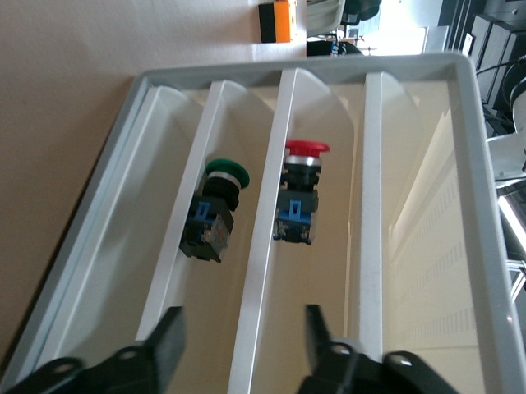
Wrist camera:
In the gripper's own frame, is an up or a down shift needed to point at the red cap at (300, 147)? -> up
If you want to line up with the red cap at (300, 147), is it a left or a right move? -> right
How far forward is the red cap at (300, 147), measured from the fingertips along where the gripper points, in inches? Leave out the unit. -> 3.2
